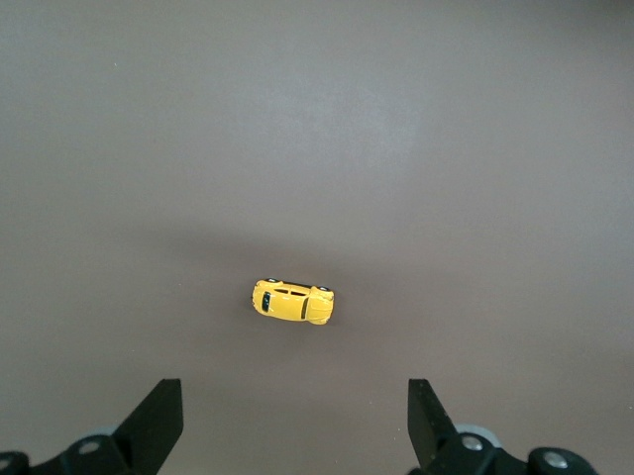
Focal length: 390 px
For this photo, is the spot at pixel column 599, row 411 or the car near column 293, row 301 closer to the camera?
The car near column 293, row 301, it seems.
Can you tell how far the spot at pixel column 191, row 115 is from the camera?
Approximately 475 millimetres.
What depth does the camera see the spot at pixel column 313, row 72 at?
The camera is 468 millimetres from the spot at pixel column 313, row 72.
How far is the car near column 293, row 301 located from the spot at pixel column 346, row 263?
Roughly 87 millimetres.
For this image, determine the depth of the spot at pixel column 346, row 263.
It's about 511 millimetres away.
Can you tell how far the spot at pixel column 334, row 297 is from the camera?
Roughly 519 millimetres from the viewpoint.
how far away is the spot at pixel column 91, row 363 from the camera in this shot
The camera is 529 millimetres from the spot at pixel column 91, row 363.
